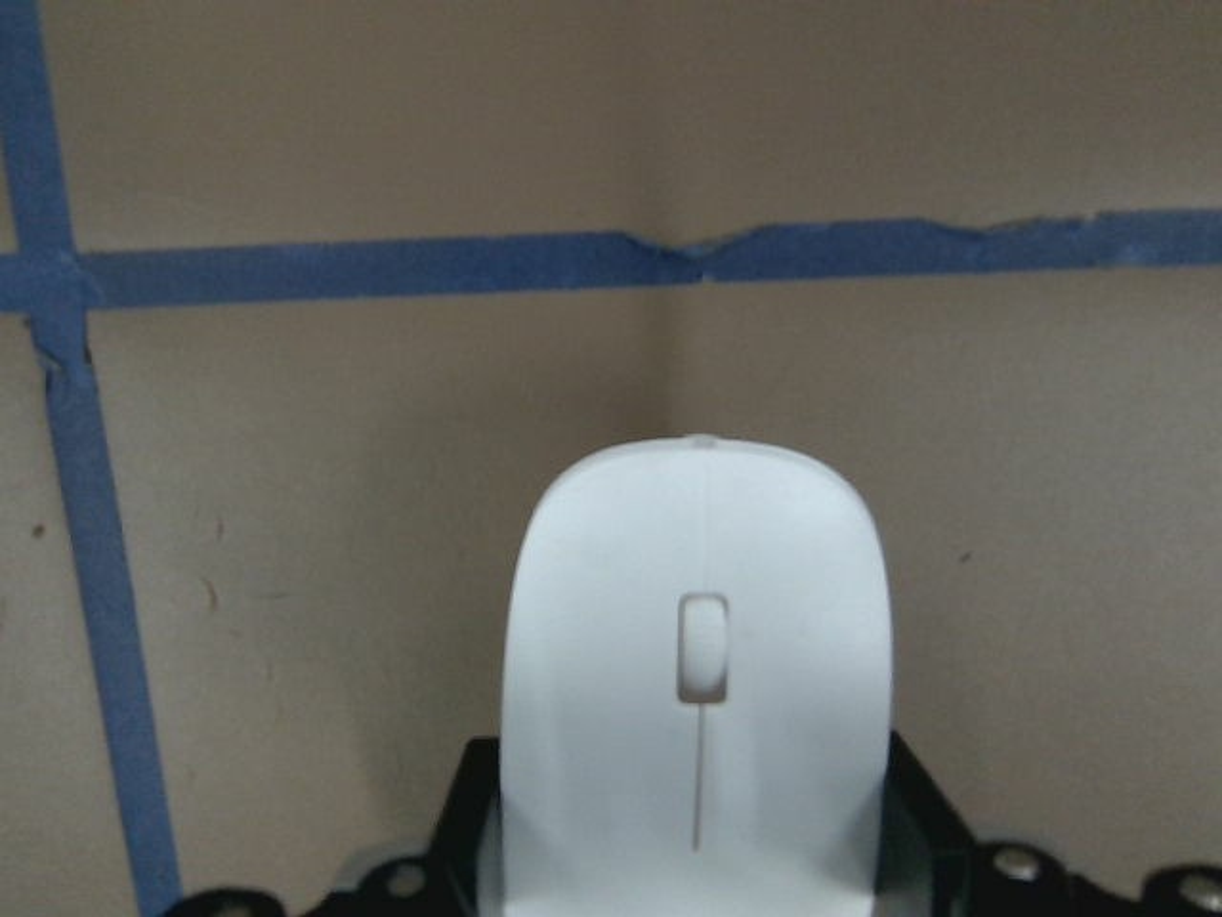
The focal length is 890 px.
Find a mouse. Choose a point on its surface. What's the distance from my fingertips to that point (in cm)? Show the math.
Where the fingertips would meet: pixel (680, 778), depth ~ 16.0 cm
Mouse: pixel (697, 698), depth ~ 13.1 cm
Ahead = object depth - fingertip depth = 13.1 - 16.0 = -2.9 cm
Right of the fingertips ~ 0.0 cm
Down from the fingertips ~ -2.2 cm
Straight-line distance = sqrt(ahead**2 + right**2 + down**2) = sqrt((-2.9)**2 + 0.0**2 + (-2.2)**2) = 3.6 cm
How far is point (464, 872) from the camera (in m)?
0.115
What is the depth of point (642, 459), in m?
0.130
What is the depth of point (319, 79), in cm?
15.2
